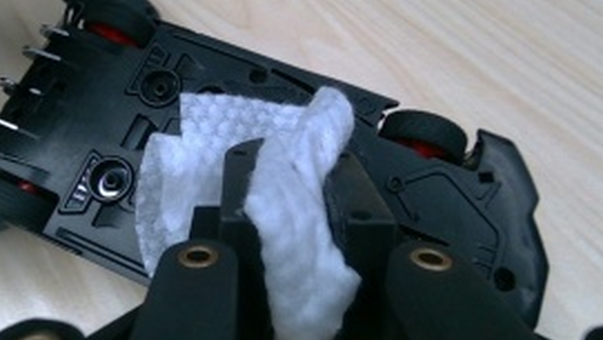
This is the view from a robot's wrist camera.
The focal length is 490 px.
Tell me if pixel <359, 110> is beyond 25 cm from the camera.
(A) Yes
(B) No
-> B
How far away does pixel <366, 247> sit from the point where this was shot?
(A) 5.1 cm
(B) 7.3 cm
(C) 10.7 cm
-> B
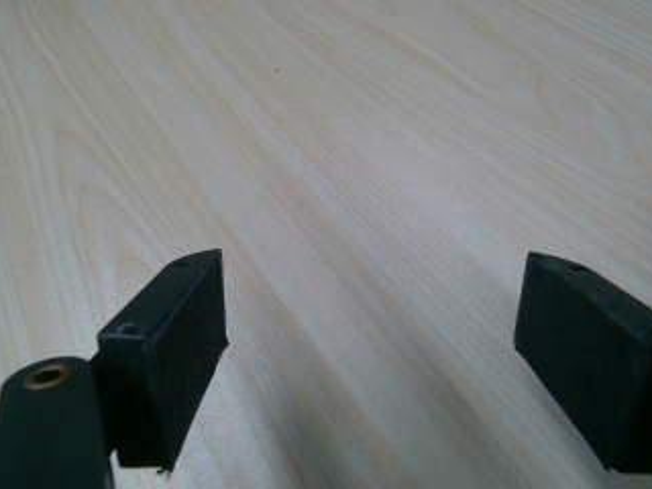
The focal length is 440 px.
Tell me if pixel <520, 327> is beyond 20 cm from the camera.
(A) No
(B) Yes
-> A
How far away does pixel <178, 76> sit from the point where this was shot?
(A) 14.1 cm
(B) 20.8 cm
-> B
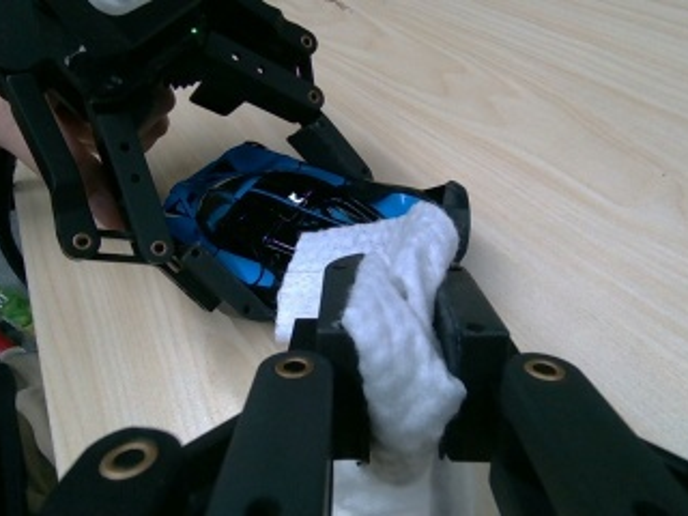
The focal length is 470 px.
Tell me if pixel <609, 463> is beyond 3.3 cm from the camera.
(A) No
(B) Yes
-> B
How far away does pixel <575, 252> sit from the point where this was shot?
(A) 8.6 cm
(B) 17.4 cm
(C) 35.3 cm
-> B
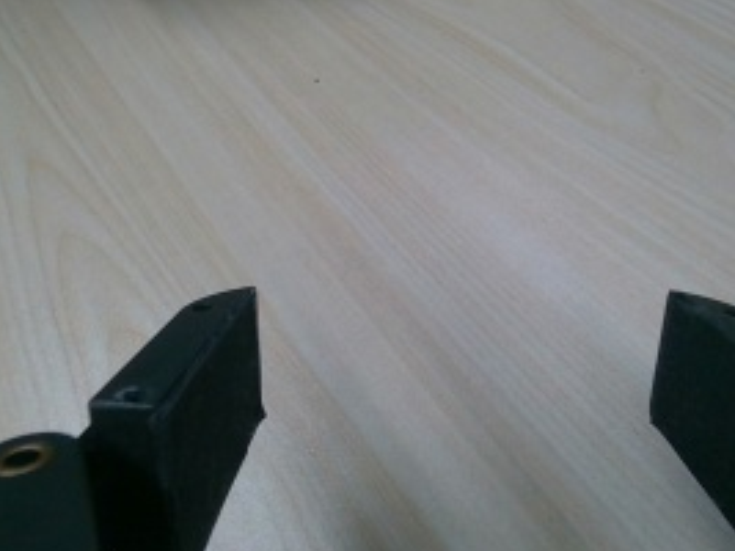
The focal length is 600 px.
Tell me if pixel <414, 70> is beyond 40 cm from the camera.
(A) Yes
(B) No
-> B
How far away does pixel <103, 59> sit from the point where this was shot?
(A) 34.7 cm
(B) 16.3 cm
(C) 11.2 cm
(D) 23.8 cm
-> D
